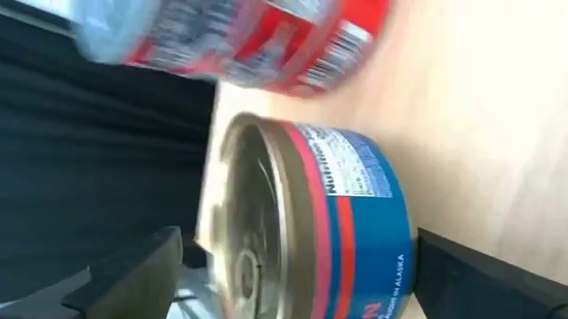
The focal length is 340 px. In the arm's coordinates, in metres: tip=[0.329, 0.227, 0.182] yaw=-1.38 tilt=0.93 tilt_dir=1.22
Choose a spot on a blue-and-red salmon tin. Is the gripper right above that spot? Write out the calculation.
Blue-and-red salmon tin: at (315, 243)
Spot straight below the gripper: (291, 246)
Error right in the picture ≈ 0.026 m
Error up in the picture ≈ 0.003 m
Picture right, in the arm's axes = (cos(yaw), sin(yaw)) = (cos(-1.38), sin(-1.38)) = (0.190, -0.982)
Picture up, in the arm's axes = (-sin(yaw), cos(yaw)) = (0.982, 0.190)
Move = error right × picture right + error up × picture up = 0.026 × (0.190, -0.982) + 0.003 × (0.982, 0.190) = (0.008, -0.025) m
New position = tip + move = (0.329, 0.227) + (0.008, -0.025) = (0.337, 0.202) m
Length of the move = √(0.008² + (-0.025)²) = 0.026 m
Lined up (within 0.02 m)? 0.026 ≥ 0.02, so no
